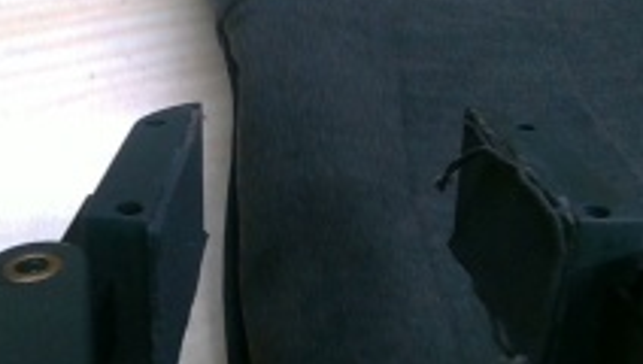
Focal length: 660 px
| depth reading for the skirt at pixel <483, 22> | 20.0 cm. |
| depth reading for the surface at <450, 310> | 13.9 cm. |
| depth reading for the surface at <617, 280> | 7.7 cm. |
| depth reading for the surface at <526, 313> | 8.4 cm. |
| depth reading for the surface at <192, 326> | 13.6 cm. |
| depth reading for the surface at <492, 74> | 19.1 cm. |
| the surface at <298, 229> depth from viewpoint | 14.1 cm. |
